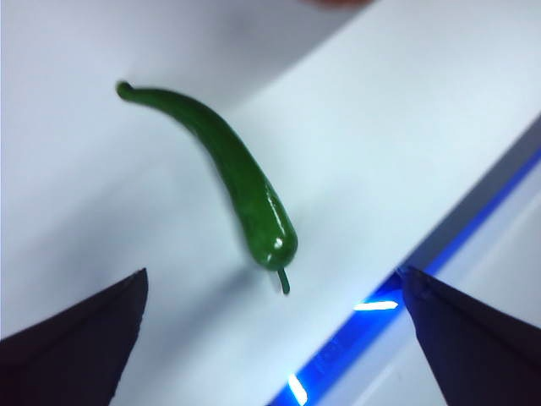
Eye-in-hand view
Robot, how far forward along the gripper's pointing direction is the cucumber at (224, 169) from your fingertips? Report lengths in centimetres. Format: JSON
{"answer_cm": 11.9}
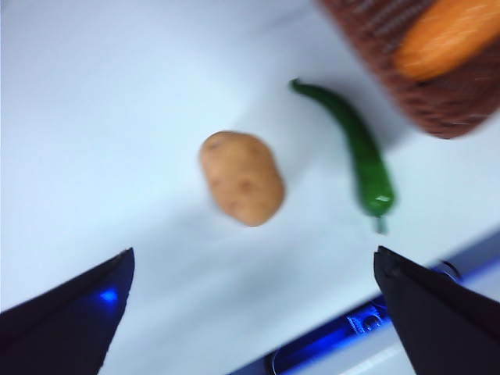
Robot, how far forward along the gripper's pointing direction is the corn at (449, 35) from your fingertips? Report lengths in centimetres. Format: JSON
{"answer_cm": 16.1}
